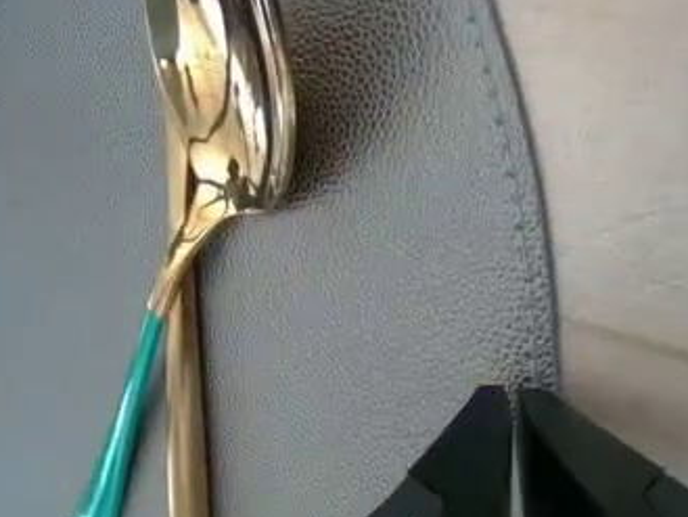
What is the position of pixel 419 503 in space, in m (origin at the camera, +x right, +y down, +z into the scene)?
(0.007, 0.024, 0.065)

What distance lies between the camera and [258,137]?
0.130 metres

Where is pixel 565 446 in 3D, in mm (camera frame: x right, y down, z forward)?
(27, 23, 78)

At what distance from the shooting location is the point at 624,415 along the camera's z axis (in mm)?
105

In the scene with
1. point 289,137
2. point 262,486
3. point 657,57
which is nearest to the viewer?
point 657,57

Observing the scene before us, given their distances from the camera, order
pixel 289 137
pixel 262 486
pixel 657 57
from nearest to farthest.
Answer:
1. pixel 657 57
2. pixel 289 137
3. pixel 262 486

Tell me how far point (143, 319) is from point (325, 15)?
9.3 centimetres

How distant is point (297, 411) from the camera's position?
0.151 meters

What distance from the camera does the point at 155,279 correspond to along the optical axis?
0.177 metres

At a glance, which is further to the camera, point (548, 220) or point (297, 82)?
point (297, 82)

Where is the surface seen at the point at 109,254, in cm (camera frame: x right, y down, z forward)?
(-6.0, -0.1, 18.9)

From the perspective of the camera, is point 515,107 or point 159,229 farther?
point 159,229

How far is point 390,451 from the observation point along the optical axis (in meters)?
0.136

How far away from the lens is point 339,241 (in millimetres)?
137

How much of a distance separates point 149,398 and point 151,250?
1.54 inches

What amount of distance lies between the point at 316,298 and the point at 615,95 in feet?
0.233

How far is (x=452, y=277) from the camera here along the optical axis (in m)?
0.121

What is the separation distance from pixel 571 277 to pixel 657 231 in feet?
0.053

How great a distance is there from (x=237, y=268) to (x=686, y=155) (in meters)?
0.097

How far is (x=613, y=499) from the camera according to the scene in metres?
0.065

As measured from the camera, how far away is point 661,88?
0.318ft

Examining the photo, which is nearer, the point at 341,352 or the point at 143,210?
the point at 341,352
